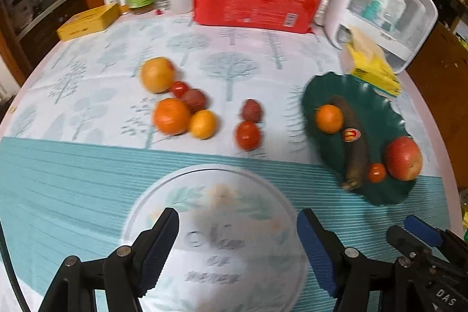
Going left to right through the image, is the orange at x=172, y=114 the first of the orange at x=172, y=114 and the brown fruit at x=252, y=110 you would count?
yes
Horizontally in the camera view, the space between the orange at x=172, y=114 and the brown fruit at x=252, y=110 lies on which side of the orange at x=172, y=114, right or left?
right
